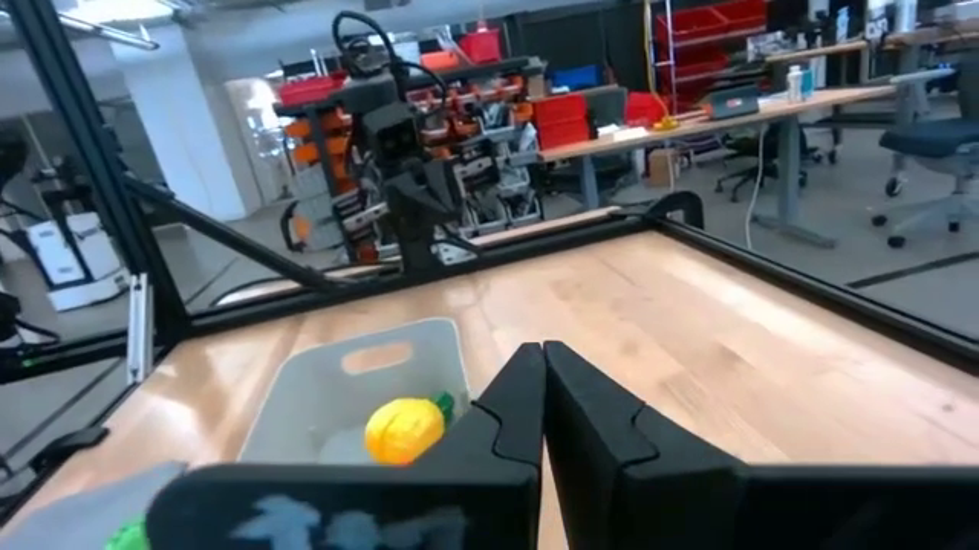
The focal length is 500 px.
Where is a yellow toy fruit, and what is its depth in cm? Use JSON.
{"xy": [406, 425], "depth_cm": 34.7}
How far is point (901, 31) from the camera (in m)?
2.87
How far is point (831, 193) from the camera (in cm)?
326.7
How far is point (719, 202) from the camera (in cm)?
341.6
